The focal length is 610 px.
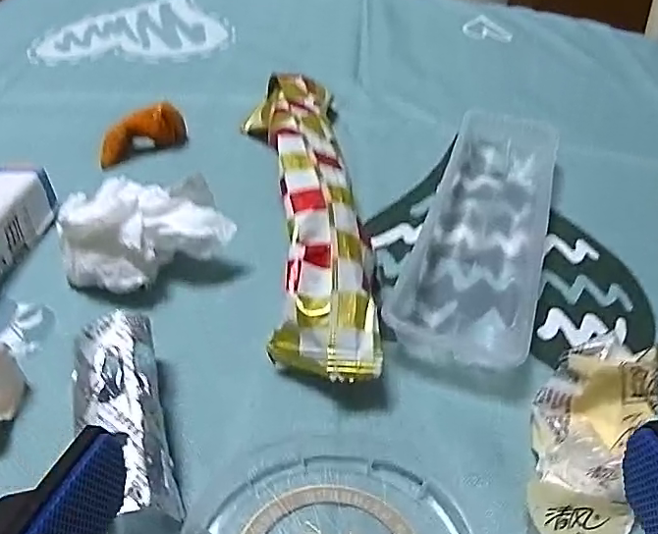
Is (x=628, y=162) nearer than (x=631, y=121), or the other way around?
(x=628, y=162)

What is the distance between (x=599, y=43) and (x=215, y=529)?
1.687 ft

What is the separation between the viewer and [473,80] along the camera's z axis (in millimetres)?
403

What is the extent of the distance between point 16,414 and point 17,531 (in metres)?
0.139

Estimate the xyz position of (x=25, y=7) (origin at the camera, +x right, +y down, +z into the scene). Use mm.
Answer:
(-304, -254, 506)

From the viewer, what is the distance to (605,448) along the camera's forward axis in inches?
6.89

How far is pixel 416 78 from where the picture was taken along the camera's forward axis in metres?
0.400

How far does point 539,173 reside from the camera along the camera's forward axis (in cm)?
31.0

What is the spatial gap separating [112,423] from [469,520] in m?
0.116

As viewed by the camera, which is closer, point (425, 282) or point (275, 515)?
point (275, 515)

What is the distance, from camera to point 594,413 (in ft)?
0.620

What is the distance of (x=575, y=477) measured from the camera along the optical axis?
0.171 m

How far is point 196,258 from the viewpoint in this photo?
0.854 feet

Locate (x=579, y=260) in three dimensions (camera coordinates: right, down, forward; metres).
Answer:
(0.120, -0.003, 0.274)

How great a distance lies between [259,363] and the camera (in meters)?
0.222

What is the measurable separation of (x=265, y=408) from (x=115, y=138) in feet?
0.581

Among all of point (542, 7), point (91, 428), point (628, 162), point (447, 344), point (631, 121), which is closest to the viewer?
point (91, 428)

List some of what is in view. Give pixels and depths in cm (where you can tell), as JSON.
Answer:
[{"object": "crumpled yellow wrapper", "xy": [597, 429], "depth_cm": 18.4}, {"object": "silver foil packet", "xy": [123, 402], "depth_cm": 17.6}, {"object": "long gold-and-red wrapper", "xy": [322, 227], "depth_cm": 22.3}, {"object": "orange peel", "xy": [146, 129], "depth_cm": 31.1}, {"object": "clear plastic tray", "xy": [479, 237]}]
